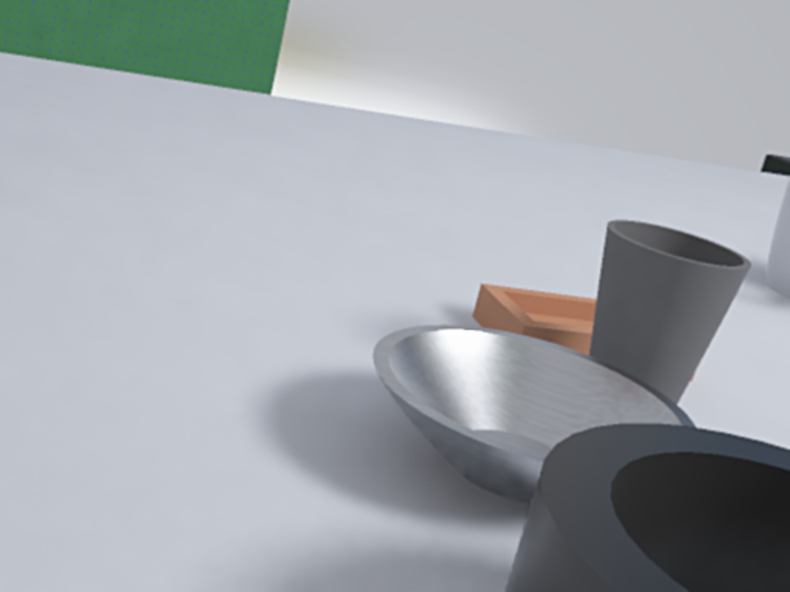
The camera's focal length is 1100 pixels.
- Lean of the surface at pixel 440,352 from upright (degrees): 44
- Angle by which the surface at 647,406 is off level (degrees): 50
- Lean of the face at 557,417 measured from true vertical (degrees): 51
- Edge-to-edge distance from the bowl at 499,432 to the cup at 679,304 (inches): 0.7
